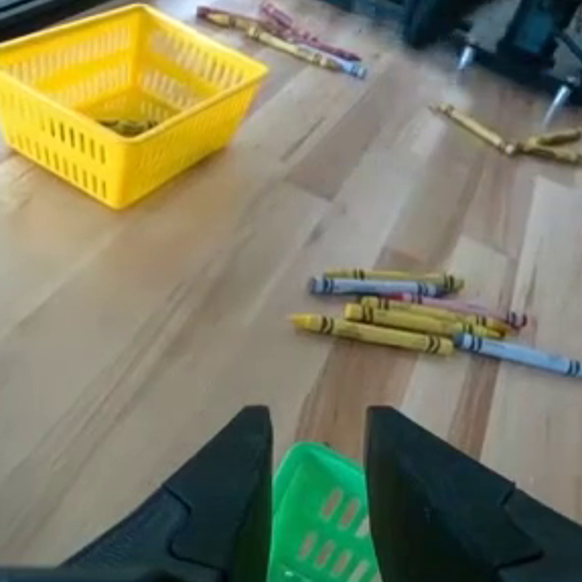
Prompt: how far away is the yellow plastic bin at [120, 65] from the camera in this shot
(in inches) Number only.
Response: 18.2

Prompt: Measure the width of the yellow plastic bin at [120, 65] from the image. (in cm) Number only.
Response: 13.5

